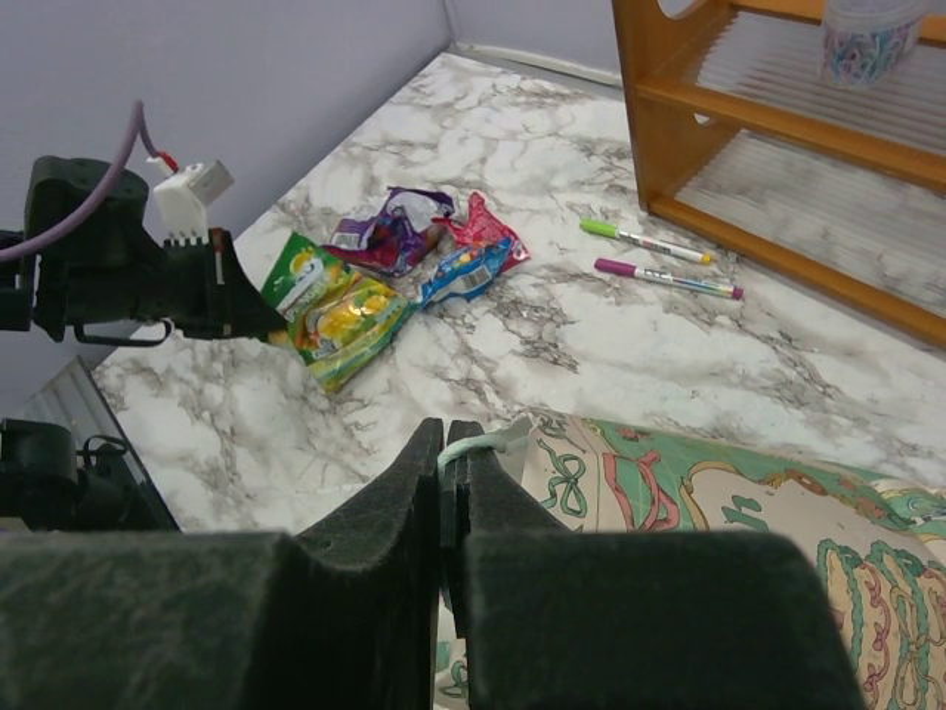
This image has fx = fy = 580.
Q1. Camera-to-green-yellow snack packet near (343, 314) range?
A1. 619 mm

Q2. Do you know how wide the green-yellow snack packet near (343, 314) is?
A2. 107 mm

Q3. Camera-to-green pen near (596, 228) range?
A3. 610 mm

